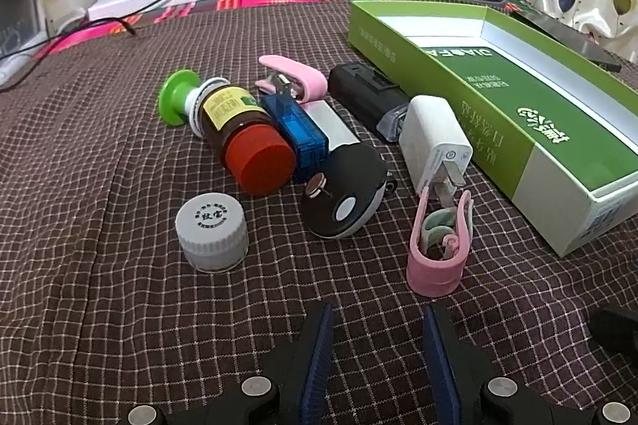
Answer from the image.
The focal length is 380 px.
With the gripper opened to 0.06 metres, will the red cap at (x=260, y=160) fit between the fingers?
yes

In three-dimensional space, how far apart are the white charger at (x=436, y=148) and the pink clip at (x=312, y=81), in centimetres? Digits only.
9.4

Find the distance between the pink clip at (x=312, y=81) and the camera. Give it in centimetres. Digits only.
20.7

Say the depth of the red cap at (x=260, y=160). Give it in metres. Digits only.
0.151

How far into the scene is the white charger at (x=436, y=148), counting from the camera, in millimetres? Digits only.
155

